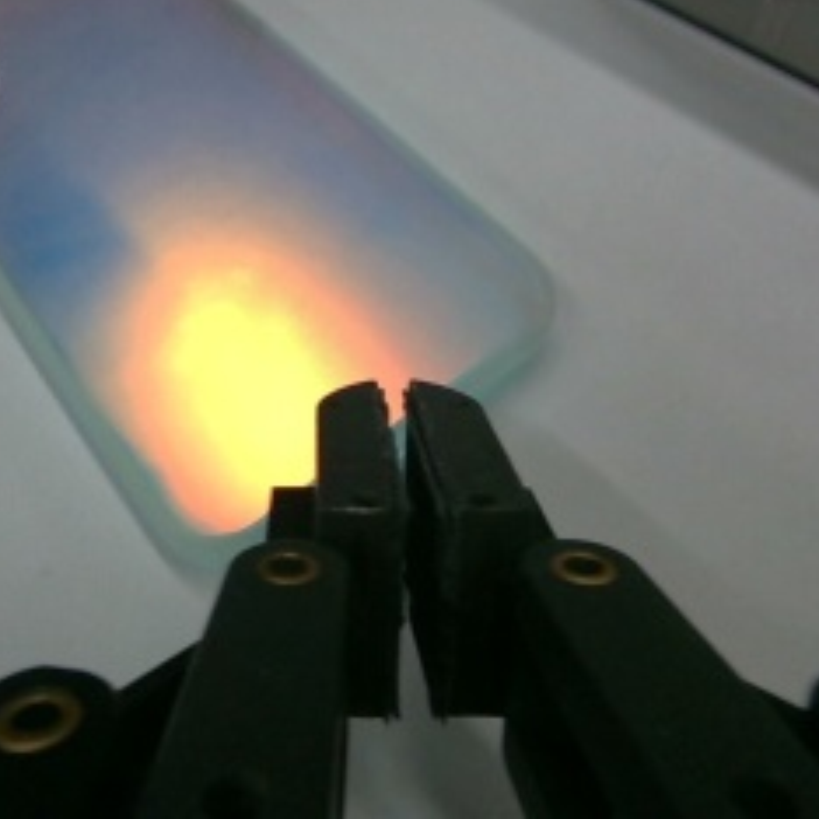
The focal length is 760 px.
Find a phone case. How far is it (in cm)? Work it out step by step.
Position in the image: (232, 264)
Opposite edges: (15, 331), (356, 111)
Size in pixels = sqrt((356 - 15)^2 + (331 - 111)^2) = 406 px
True size ≈ 8.1 cm
Distance from the camera = focal length * true size / size in pixels = 760 * 8.1 / 406 = 15.2 cm
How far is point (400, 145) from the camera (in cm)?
15.2
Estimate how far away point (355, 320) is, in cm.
13.3
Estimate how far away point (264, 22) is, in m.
0.17
